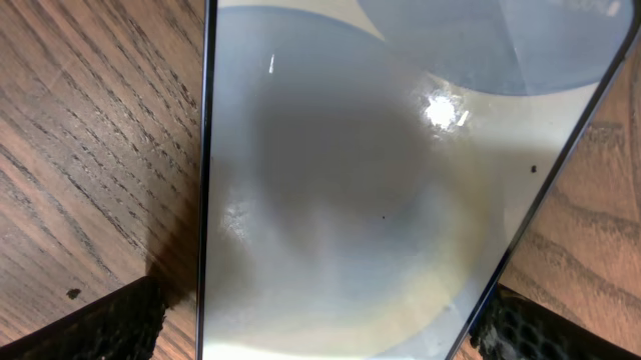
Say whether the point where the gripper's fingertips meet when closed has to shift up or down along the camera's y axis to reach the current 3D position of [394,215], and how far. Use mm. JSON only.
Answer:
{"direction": "up", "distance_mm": 25}

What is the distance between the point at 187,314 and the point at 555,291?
113 millimetres

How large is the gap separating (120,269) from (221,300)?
0.099 feet

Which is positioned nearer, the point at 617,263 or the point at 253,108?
the point at 253,108

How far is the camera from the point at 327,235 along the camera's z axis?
8.7cm

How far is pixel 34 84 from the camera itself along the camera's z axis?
2.77 inches

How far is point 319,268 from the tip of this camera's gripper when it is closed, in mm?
10

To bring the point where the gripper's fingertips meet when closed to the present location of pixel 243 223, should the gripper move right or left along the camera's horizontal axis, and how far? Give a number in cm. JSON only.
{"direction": "left", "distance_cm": 2.0}

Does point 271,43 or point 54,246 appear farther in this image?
point 54,246

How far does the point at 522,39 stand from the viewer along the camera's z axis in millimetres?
67

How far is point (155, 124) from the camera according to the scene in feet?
0.244

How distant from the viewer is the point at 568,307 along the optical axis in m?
0.101

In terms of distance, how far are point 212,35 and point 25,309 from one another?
0.104 metres

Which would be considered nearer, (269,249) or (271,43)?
(271,43)

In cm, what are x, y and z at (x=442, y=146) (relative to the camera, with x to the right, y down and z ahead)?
(2.9, -0.8, 7.7)

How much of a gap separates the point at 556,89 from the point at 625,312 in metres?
0.082

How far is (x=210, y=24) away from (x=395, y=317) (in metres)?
0.093

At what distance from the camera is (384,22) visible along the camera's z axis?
0.066m

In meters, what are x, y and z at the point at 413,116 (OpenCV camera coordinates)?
(0.021, -0.015, 0.074)

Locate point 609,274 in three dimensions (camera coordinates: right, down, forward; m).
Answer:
(0.085, 0.028, 0.095)

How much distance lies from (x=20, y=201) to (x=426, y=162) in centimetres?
10.4

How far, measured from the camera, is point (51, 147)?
7.7cm

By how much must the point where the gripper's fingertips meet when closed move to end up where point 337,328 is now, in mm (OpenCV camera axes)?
(6, 12, 4)

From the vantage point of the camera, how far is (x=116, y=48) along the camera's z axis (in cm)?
6.7

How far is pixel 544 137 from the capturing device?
0.076m
